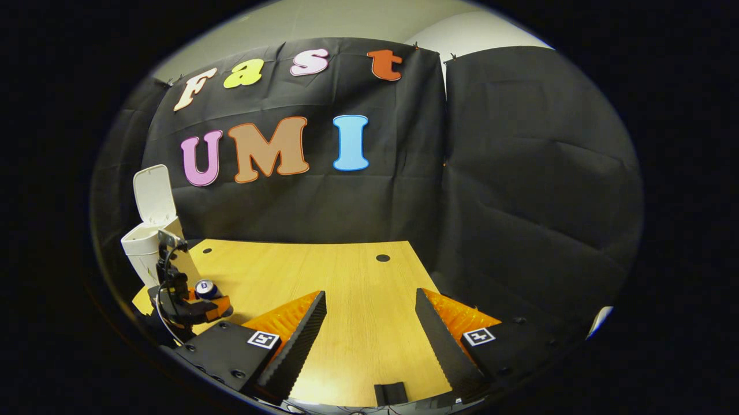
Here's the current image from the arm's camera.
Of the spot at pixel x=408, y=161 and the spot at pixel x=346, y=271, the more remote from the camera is the spot at pixel x=408, y=161.
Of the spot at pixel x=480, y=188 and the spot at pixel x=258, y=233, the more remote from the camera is the spot at pixel x=258, y=233.
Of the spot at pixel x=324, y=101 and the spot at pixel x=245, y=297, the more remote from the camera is the spot at pixel x=324, y=101.
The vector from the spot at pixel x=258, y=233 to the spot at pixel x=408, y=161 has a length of 84.0 cm.
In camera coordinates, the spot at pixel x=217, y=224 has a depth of 78.8 cm.
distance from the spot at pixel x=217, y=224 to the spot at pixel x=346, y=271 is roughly 75.7 cm
